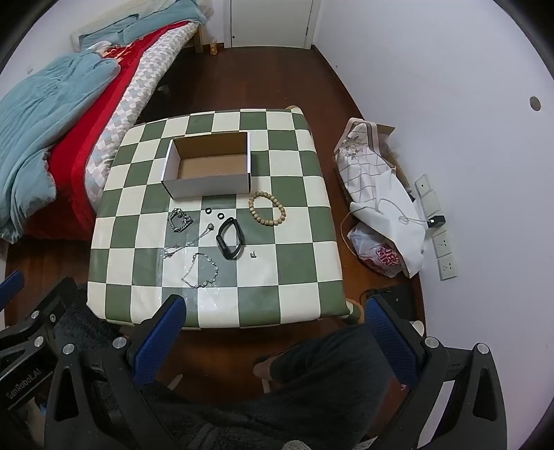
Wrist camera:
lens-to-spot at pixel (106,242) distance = 15.0 inches
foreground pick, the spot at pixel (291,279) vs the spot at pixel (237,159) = The spot at pixel (291,279)
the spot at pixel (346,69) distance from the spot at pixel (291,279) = 63.6 inches
